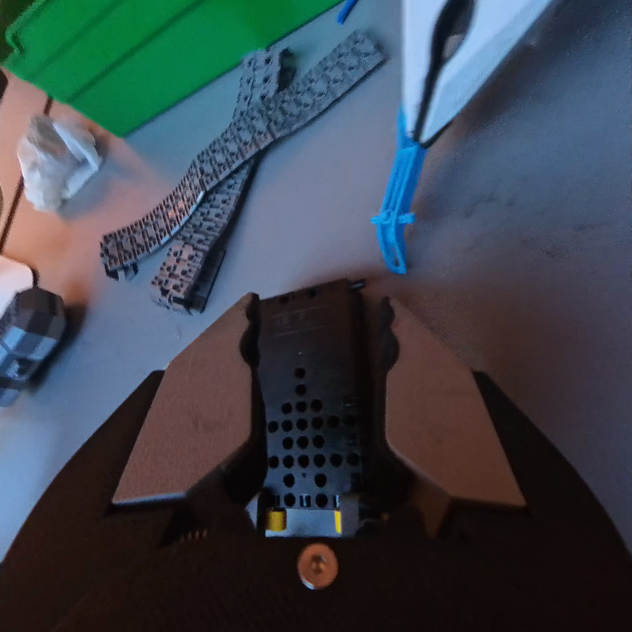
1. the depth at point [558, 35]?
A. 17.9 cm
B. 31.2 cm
A
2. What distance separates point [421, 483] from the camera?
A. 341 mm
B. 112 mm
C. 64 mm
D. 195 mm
C
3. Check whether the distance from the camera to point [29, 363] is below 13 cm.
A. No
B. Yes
A
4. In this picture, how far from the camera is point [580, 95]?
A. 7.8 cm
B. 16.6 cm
B
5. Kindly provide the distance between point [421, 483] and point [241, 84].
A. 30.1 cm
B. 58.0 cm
A
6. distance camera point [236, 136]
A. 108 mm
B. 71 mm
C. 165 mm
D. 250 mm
D
